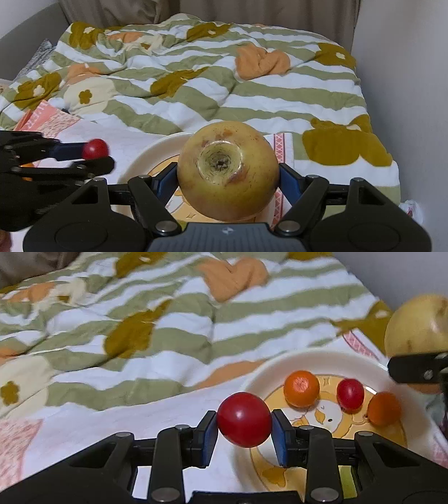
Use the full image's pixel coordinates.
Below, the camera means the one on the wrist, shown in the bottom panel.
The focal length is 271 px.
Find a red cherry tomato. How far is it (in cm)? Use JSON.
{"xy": [244, 419], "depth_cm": 13.8}
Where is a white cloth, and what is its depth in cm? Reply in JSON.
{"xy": [137, 422], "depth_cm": 27.6}
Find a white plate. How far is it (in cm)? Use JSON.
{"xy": [317, 362], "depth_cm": 29.5}
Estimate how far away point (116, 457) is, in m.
0.080
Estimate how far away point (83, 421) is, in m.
0.290
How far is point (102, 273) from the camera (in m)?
0.859
